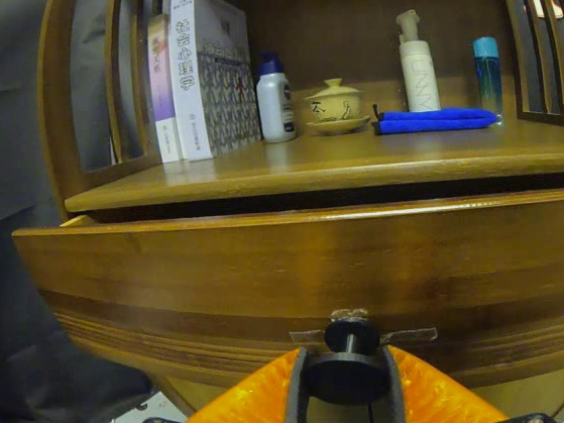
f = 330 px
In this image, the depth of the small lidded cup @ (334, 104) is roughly 38.1 centimetres.
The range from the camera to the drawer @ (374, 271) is 13.3 centimetres.
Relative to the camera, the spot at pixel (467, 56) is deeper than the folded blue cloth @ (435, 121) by 9.1 centimetres.
